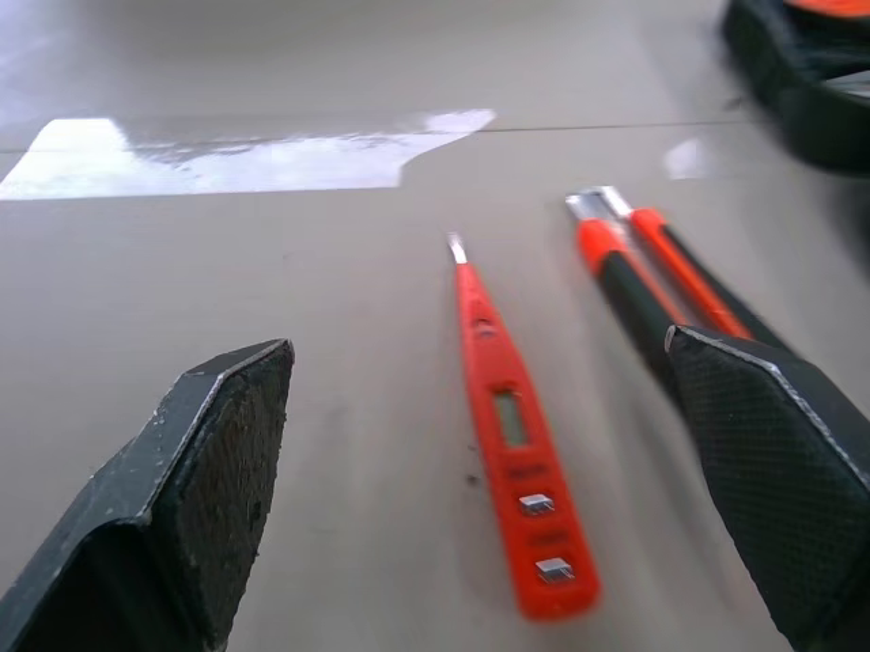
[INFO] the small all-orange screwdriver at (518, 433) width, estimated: 1.6 cm
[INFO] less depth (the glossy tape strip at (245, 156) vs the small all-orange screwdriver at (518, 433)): the small all-orange screwdriver
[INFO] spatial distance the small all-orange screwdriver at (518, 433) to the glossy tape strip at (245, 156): 15.7 cm
